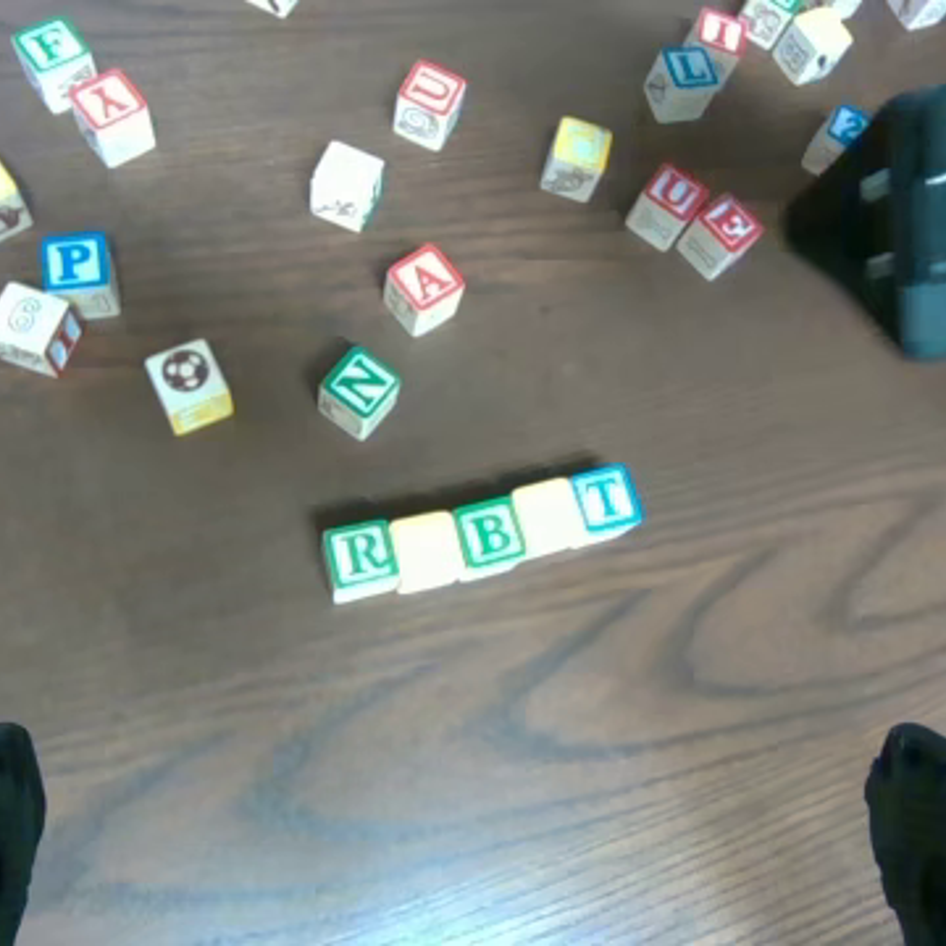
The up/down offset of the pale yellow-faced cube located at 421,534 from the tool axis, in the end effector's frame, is 12.7 cm down.
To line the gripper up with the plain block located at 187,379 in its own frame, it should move 12.2 cm left and 6.4 cm down.
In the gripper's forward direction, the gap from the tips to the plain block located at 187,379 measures 30.7 cm.
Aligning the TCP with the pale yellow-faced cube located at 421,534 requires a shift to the left.
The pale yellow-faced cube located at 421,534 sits 39.6 cm from the camera.
